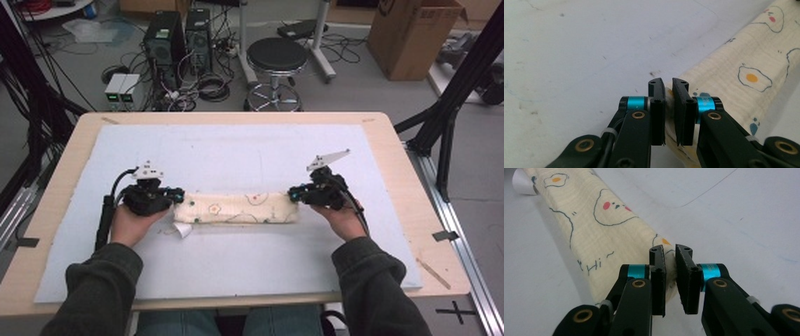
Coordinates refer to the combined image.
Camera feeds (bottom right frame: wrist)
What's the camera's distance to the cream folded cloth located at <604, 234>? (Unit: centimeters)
13.6 centimeters
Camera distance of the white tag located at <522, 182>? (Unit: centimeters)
22.0 centimeters
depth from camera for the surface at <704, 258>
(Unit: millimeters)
150 millimeters
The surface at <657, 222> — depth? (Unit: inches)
7.0 inches
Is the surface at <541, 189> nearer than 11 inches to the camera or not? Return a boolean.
true
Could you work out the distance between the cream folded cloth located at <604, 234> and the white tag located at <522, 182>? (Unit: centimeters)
18.4 centimeters
